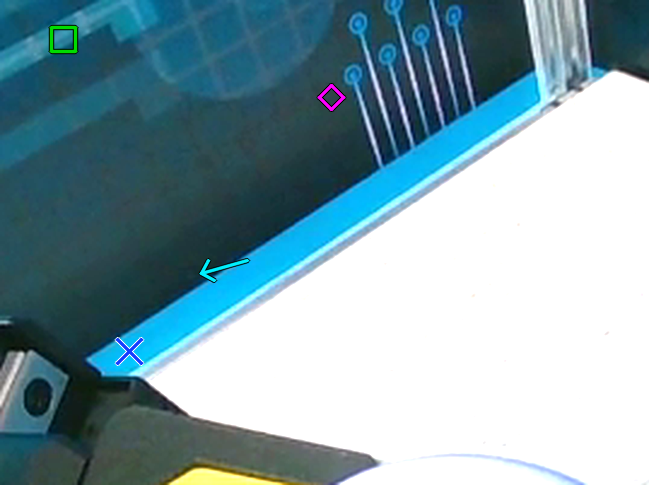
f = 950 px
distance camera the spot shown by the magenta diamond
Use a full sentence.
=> The range from the camera to the spot shown by the magenta diamond is 0.795 meters.
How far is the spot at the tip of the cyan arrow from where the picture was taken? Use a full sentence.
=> In this image, the depth of the spot at the tip of the cyan arrow is roughly 0.796 meters.
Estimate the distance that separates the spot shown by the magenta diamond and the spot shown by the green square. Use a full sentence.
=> The spot shown by the green square lies at a distance from the spot shown by the magenta diamond of about 0.232 meters.
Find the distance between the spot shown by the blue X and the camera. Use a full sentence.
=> The camera is separated from the spot shown by the blue X by 0.758 meters.
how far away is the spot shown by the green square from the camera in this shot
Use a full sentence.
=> The depth at the spot shown by the green square is 0.655 meters.
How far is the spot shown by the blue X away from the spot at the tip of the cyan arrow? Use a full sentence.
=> Measured point to point, the spot shown by the blue X and the spot at the tip of the cyan arrow are 0.089 meters apart.
